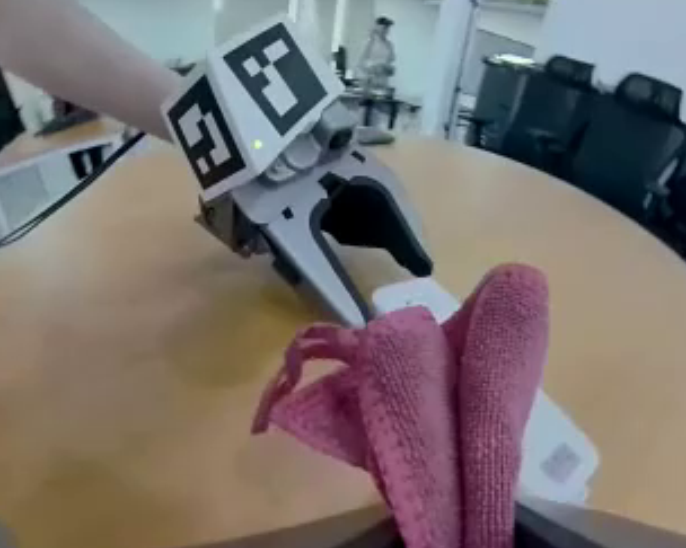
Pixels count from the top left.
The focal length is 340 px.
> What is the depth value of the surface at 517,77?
204.8 cm from the camera.
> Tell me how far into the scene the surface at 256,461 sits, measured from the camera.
Approximately 17.1 cm.
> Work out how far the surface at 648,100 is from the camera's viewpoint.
Roughly 112.6 cm.
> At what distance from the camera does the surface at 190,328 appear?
Approximately 26.4 cm.
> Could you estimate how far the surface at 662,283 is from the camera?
32.6 cm or so.
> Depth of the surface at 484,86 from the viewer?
Depth: 236.2 cm.
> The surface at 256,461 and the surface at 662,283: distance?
I get 50.3 cm.
